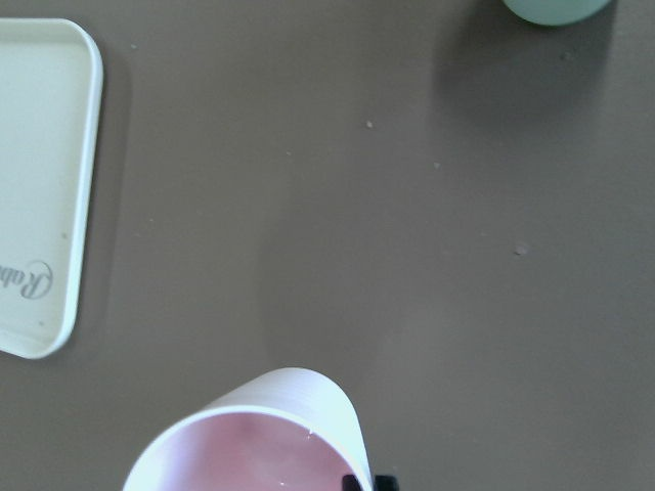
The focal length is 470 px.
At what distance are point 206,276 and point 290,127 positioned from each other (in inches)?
3.99

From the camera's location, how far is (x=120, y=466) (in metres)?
0.306

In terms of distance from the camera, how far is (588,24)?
0.220m

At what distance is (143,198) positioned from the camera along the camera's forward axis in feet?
0.975

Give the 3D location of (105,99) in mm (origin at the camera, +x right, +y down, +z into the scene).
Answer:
(-144, -93, 306)

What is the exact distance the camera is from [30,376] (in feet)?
1.077

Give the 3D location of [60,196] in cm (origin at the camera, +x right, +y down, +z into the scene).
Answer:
(-17.9, -3.1, 31.6)

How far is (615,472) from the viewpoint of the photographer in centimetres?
21.8

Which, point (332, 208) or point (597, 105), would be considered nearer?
point (597, 105)

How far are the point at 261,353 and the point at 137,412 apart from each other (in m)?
0.097

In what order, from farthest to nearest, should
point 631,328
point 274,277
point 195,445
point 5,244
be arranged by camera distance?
point 5,244
point 274,277
point 631,328
point 195,445

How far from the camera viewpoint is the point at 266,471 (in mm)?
213

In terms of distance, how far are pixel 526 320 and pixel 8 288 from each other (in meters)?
0.336

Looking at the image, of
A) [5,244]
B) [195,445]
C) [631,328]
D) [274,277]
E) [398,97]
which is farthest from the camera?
[5,244]

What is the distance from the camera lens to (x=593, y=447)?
221mm

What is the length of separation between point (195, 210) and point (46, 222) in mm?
116

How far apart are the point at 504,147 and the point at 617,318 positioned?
0.312 feet

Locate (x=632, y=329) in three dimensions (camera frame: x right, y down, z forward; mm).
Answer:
(139, 39, 215)

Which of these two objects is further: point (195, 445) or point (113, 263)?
point (113, 263)

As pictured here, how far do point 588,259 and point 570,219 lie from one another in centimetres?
2.0

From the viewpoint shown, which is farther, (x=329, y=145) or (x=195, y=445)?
(x=329, y=145)

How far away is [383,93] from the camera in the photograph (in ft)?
0.820

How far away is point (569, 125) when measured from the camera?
8.77 inches
